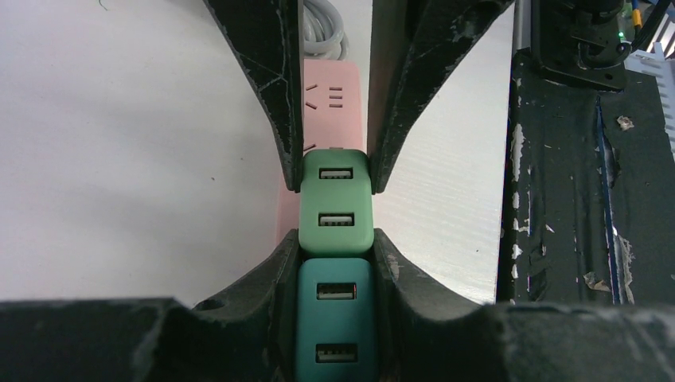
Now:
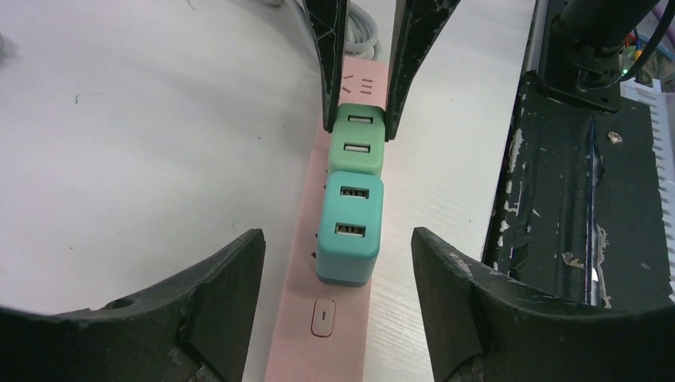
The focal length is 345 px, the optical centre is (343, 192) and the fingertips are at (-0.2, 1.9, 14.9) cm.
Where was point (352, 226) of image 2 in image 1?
[338, 347]
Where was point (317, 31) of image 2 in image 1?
[257, 80]
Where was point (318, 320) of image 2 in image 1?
out of view
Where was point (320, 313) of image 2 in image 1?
out of view
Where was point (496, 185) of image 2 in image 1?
[501, 198]
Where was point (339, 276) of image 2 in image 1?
out of view
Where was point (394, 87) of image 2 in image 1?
[384, 138]
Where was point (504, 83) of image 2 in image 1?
[494, 63]
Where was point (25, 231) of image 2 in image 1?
out of view
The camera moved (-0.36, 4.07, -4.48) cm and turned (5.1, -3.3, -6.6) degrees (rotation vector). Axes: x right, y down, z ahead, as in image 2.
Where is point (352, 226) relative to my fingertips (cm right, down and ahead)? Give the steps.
Same point in image 1: (338, 347)
Lens distortion: small
Corrected for the turn = (338, 347) rotated by (-5.1, 3.3, 6.6) degrees = (338, 385)
Shift in y = 385 - 226 = 159 px
Pixels from centre = 385 - 192 = 193 px
Depth = (focal length × move down - pixels from centre × move ahead) / shift = (345 × 4.07 - 193 × (-4.48)) / 159 = (1404.15 - (-864.64)) / 159 = 2268.79 / 159 = 14.3 cm
Right of the camera = (x - centre x) × depth / focal length = (352 - 343) × 14.3 / 345 = 0.4 cm
Down from the camera = (y - centre y) × depth / focal length = (226 - 192) × 14.3 / 345 = 1.4 cm
Offset = (right, down, depth) - fingertips = (0.4, 1.4, 14.3) - (-0.2, 1.9, 14.9) = (0.6, -0.5, -0.6) cm
Would closing now pinch that exact spot? yes
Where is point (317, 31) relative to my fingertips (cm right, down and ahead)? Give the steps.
Same point in image 1: (257, 80)
Lens distortion: small
Corrected for the turn = (257, 80) rotated by (-5.1, 3.3, 6.6) degrees = (291, 106)
Shift in y = 106 - 31 = 75 px
Pixels from centre = 106 - 192 = -86 px
Depth = (focal length × move down - pixels from centre × move ahead) / shift = (345 × 4.07 - (-86) × (-4.48)) / 75 = (1404.15 - 385.28) / 75 = 1018.87 / 75 = 13.6 cm
Right of the camera = (x - centre x) × depth / focal length = (317 - 343) × 13.6 / 345 = -1.0 cm
Down from the camera = (y - centre y) × depth / focal length = (31 - 192) × 13.6 / 345 = -6.3 cm
Offset = (right, down, depth) - fingertips = (-1.0, -6.3, 13.6) - (-0.2, 1.9, 14.9) = (-0.8, -8.2, -1.3) cm
Would closing now pinch that exact spot? no
